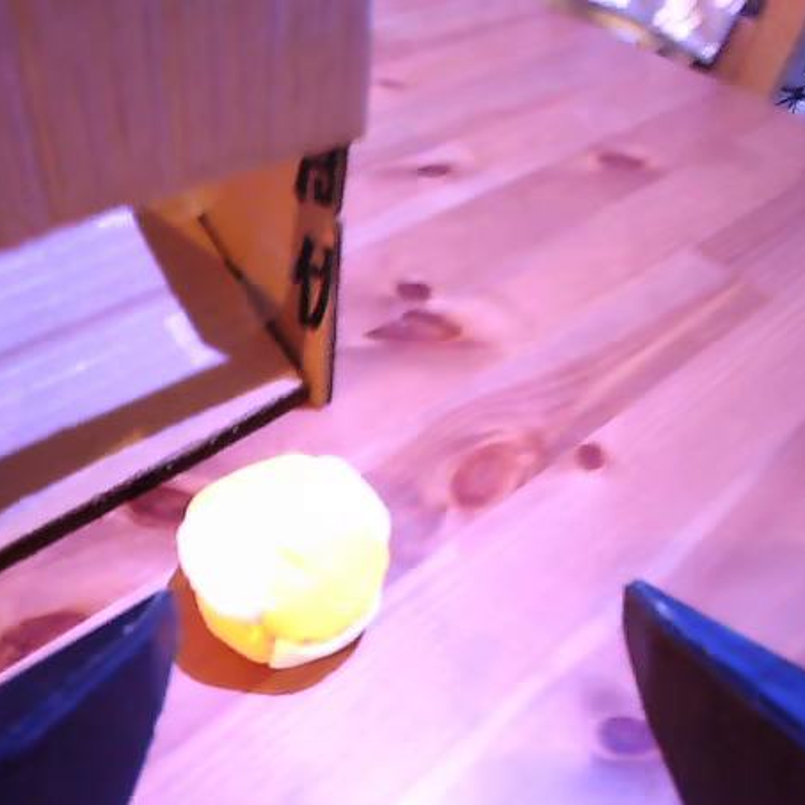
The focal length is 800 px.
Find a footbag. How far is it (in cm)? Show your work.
Position in the image: (285, 551)
Endpoints: (198, 600), (388, 515)
Apparent size = √((388 − 198)² + (600 − 515)²) = 208 px
True size ≈ 5.6 cm
Distance = focal length × true size ÷ apparent size = 800 × 5.6 ÷ 208 = 21.5 cm
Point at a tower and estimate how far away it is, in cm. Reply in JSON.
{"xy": [61, 196], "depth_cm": 17.4}
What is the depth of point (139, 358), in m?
0.266
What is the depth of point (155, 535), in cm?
25.0
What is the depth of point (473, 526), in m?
0.262
